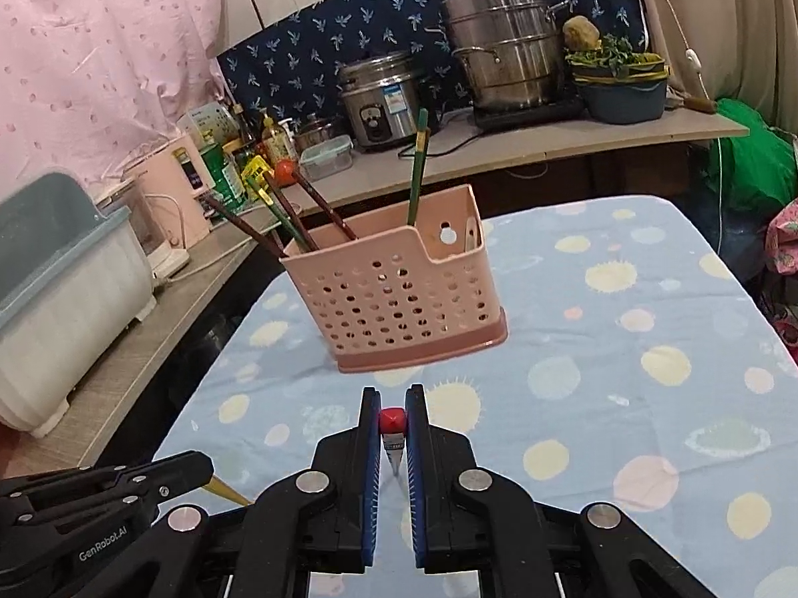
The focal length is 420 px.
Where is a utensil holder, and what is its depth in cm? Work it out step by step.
Position in the image: (399, 288)
Endpoints: (311, 313), (488, 262)
Size in pixels = sqrt((488 - 311)**2 + (313 - 262)**2) = 184 px
Physical size ~ 17.8 cm
Distance from the camera = focal length * physical size / size in pixels = 420 * 17.8 / 184 = 40.6 cm
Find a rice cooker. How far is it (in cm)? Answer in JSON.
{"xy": [382, 101], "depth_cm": 100.0}
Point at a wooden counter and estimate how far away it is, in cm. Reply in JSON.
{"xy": [526, 148], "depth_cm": 78.1}
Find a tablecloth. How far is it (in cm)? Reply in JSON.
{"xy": [660, 385], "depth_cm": 28.3}
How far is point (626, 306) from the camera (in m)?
0.370
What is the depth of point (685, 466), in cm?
22.0
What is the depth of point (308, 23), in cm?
112.9
